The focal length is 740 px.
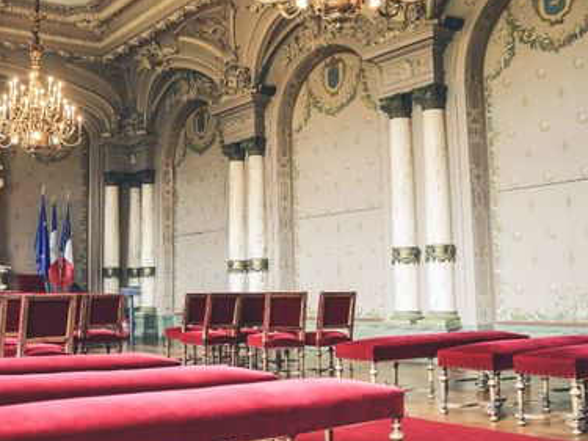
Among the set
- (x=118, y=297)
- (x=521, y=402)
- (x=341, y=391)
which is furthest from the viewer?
(x=118, y=297)

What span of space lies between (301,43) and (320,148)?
4.70 ft

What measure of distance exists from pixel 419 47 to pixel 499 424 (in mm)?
4668

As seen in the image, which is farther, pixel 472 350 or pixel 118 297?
pixel 118 297

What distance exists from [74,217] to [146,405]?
1110 centimetres

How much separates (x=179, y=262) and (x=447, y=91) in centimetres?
613

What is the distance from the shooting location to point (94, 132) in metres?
13.4

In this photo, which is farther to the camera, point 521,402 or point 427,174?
point 427,174

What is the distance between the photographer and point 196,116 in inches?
496

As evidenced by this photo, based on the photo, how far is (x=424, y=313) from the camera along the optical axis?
844 centimetres

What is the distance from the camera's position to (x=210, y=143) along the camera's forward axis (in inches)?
480

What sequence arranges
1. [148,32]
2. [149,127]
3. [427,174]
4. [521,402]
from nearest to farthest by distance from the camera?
1. [521,402]
2. [427,174]
3. [148,32]
4. [149,127]

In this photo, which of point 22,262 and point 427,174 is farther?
point 22,262

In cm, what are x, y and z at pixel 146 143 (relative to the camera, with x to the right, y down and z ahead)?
(-264, -138, 1303)

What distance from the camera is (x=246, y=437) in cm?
281

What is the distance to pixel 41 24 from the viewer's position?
1124 centimetres

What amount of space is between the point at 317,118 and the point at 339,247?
180 centimetres

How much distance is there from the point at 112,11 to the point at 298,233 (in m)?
4.39

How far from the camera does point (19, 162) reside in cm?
1247

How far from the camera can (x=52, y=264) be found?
36.8ft

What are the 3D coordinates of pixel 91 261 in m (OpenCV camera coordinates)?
(-3.72, 0.75, 13.32)

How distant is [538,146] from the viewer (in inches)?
306

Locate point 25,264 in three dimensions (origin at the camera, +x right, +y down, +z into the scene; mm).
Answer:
(-4609, 759, 12336)
